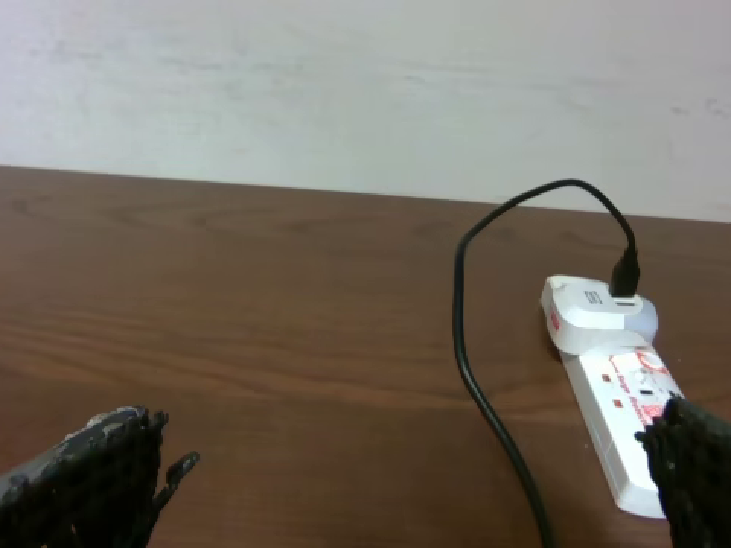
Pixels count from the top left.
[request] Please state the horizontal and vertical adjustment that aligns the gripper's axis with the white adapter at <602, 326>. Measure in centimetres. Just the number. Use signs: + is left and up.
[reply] [-13.6, -9.9]
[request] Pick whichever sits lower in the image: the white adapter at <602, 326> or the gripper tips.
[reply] the gripper tips
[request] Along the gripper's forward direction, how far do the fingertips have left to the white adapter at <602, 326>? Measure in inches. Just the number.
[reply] 8.4
